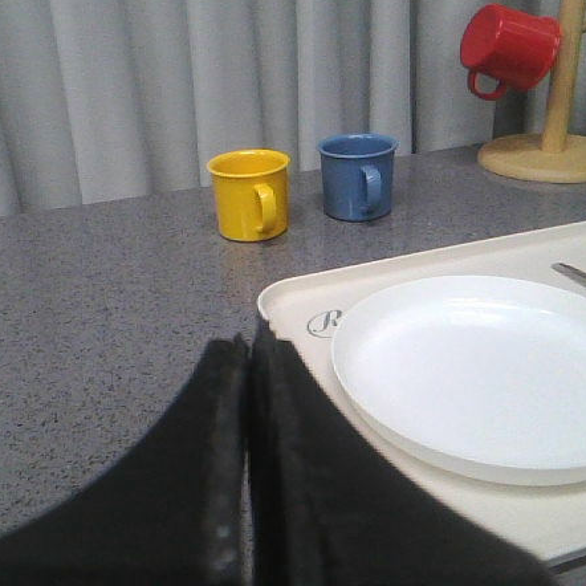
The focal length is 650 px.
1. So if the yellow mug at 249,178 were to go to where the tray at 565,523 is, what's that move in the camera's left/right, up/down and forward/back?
right: 0.142 m, down: 0.181 m, back: 0.283 m
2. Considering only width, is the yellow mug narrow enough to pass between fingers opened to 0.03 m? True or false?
false
